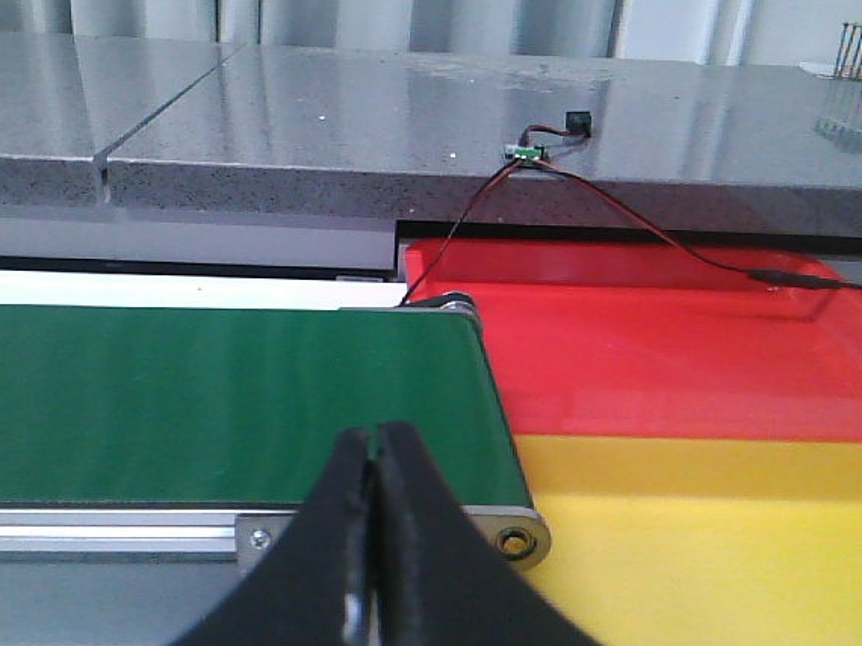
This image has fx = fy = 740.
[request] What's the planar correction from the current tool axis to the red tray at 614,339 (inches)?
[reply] 6.4 to the right, 5.9 down
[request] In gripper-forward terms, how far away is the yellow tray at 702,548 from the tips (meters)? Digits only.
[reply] 0.186
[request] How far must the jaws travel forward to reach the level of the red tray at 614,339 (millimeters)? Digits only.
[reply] 377
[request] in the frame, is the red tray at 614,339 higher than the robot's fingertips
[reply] yes
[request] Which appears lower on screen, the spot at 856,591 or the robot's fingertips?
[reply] the spot at 856,591
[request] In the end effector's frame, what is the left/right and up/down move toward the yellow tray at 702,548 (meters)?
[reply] 0.148 to the right, 0.168 down
